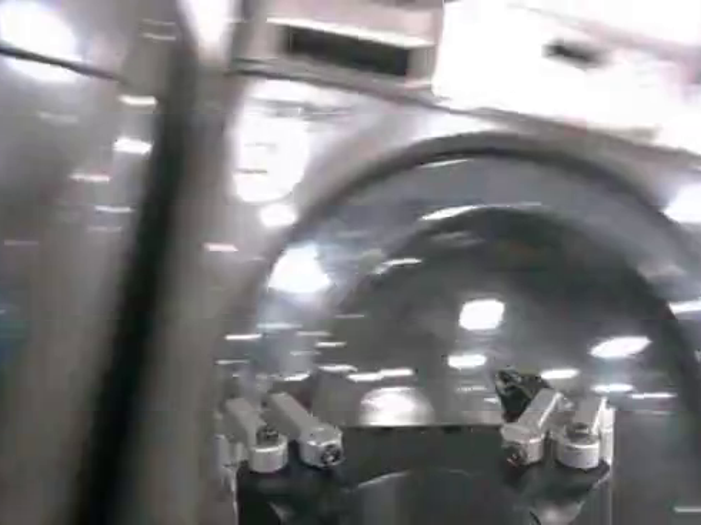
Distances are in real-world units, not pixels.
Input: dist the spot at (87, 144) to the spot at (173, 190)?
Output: Best guess: 8.6cm.
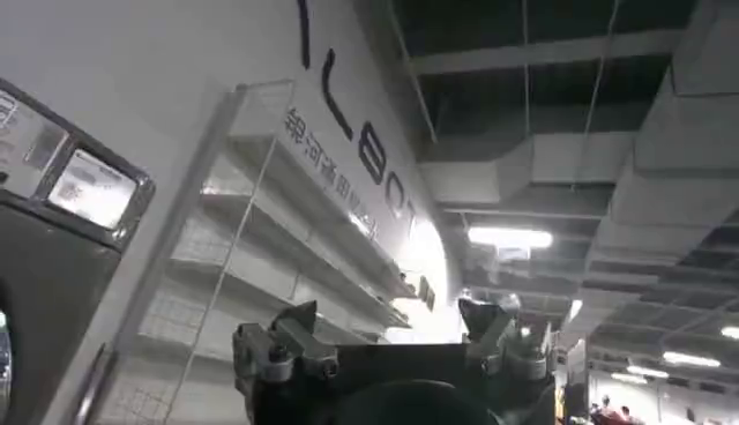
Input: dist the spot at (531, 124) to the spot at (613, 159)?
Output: Best guess: 109.8cm.
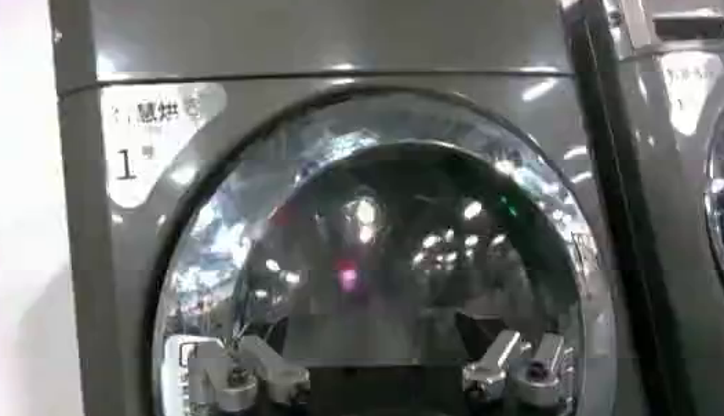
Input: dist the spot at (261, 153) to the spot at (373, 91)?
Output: Best guess: 14.5cm.
